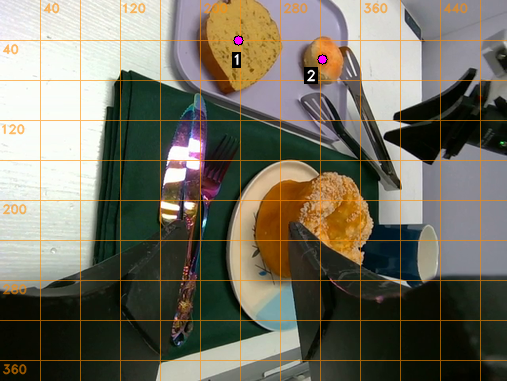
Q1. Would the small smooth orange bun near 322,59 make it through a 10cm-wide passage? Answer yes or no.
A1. Yes

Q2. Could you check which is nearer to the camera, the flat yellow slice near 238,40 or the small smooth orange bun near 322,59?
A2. flat yellow slice

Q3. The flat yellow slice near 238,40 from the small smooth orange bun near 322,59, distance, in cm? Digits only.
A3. 15.0

